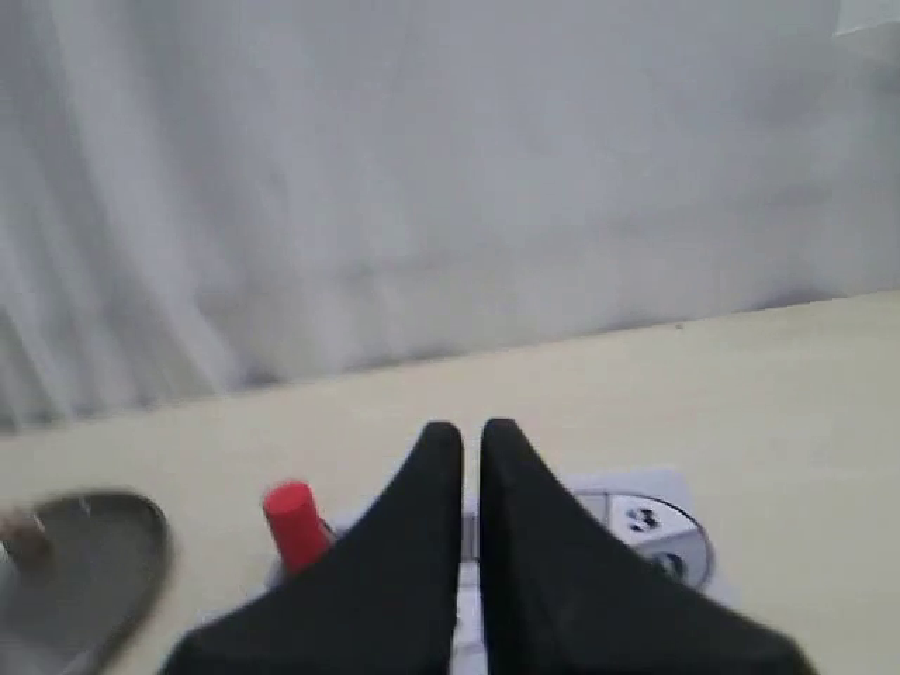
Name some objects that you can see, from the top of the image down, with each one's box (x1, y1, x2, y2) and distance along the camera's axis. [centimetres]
- red cylinder: [263, 481, 329, 574], 46.4 cm
- dark gray plate: [0, 492, 169, 675], 53.7 cm

